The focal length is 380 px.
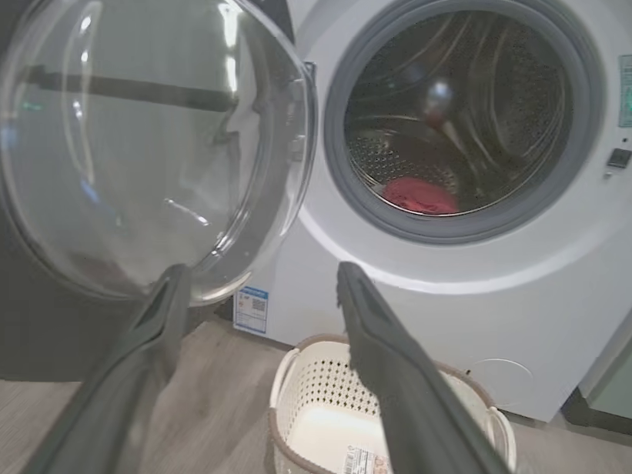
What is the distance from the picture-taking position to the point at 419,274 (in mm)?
633

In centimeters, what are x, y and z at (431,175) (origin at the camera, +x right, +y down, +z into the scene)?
(25.5, -13.9, 87.5)

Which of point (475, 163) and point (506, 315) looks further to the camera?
point (475, 163)

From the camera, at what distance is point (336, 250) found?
2.090 feet

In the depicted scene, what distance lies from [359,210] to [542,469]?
51.9 cm

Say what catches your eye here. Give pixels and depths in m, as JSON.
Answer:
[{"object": "drum", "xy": [475, 70], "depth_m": 0.742}]

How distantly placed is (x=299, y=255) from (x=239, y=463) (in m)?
0.341

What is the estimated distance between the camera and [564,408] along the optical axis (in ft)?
2.418

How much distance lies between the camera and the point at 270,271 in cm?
68.6

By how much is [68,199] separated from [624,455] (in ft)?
3.052

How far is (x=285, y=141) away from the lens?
40.4cm

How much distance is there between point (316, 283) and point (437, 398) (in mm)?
609

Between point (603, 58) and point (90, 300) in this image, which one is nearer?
point (90, 300)

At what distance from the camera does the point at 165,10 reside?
10.12 inches

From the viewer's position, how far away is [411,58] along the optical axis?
2.453 feet

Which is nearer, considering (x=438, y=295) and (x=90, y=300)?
(x=90, y=300)

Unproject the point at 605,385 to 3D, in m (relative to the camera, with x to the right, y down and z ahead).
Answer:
(0.454, 0.233, 0.633)

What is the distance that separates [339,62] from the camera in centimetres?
50.3
